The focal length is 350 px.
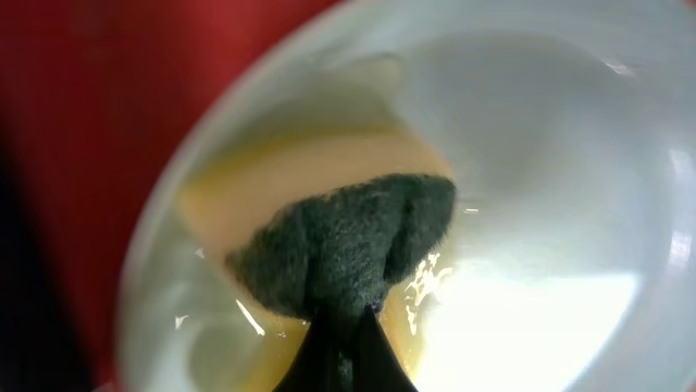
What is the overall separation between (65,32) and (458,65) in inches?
3.45

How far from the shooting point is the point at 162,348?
8.8cm

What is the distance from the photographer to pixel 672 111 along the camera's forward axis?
109mm

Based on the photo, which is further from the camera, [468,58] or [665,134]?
[665,134]

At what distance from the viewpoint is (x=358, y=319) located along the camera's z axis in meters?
0.082

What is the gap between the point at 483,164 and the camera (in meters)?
0.098

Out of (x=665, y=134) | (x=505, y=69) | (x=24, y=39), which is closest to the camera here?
(x=24, y=39)

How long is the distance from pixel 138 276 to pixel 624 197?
0.148 meters

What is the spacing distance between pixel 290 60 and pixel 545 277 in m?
0.106

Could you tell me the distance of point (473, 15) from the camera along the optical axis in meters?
0.089

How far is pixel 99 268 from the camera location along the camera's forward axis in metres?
0.082

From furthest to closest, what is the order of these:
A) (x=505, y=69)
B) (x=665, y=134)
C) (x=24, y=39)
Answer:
(x=665, y=134)
(x=505, y=69)
(x=24, y=39)

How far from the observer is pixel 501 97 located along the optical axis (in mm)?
93

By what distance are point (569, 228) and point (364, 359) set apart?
0.088 meters

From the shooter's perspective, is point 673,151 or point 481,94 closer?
point 481,94

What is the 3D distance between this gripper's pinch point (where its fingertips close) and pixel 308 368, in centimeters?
3.5

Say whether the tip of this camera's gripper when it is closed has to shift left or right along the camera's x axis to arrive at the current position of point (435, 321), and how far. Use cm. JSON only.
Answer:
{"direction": "right", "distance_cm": 2.8}

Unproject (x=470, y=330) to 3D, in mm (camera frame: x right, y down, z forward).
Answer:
(40, 44, 116)

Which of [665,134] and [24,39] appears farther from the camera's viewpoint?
[665,134]

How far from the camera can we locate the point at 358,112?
0.290 feet

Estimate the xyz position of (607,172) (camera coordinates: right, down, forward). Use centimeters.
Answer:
(8.2, -0.8, 11.2)

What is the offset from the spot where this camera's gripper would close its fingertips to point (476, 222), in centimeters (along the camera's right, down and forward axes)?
(3.8, -2.6, 0.9)

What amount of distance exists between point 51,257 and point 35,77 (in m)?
0.041

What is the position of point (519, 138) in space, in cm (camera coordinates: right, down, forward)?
(4.7, -1.6, 9.8)

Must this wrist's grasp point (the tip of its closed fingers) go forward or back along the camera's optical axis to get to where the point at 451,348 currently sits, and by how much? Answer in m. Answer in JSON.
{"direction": "forward", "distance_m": 0.021}

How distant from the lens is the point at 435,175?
95 millimetres

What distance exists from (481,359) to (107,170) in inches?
4.94
